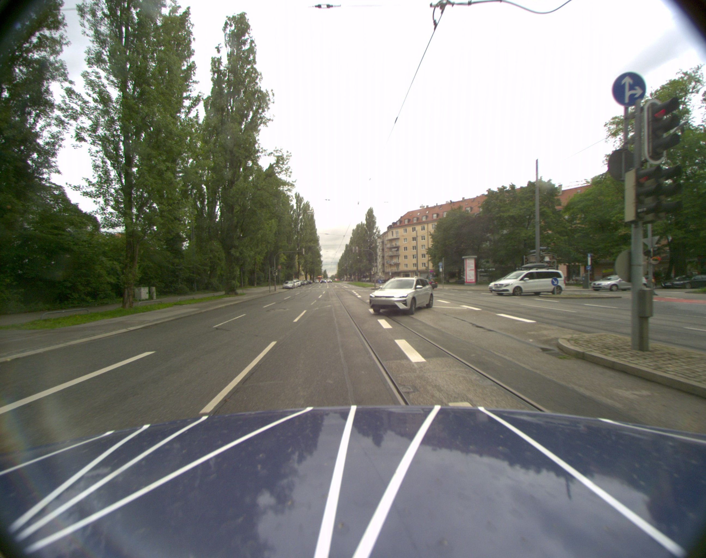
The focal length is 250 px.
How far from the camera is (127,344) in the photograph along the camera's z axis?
7394mm

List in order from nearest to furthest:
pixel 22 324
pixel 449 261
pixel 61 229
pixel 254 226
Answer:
pixel 22 324
pixel 61 229
pixel 254 226
pixel 449 261

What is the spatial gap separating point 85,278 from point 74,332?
11.5 meters

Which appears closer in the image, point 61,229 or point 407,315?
point 407,315

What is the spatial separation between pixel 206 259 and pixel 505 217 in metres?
42.0

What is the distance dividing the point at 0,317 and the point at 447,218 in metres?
47.1

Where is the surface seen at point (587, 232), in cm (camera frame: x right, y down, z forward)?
(3357, -709, 3567)

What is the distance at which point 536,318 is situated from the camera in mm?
8770

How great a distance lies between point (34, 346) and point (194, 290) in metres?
23.9

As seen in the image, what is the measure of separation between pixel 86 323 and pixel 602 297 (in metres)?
27.4

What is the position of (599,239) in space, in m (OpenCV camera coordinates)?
(33.79, -5.78, 34.16)

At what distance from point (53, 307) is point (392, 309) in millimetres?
20639

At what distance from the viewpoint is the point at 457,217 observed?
149 feet

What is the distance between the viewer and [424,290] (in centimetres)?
1158

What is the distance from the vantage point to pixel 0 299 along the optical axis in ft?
40.7

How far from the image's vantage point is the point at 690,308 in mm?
10878

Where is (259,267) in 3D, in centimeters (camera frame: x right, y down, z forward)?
(-1933, -290, 5072)

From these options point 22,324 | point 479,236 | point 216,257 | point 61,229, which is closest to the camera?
point 22,324

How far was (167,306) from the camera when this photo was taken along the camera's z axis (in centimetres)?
1672

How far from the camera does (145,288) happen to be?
67.7 feet

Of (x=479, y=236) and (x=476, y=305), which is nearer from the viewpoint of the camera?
(x=476, y=305)

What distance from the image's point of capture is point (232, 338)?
741 centimetres
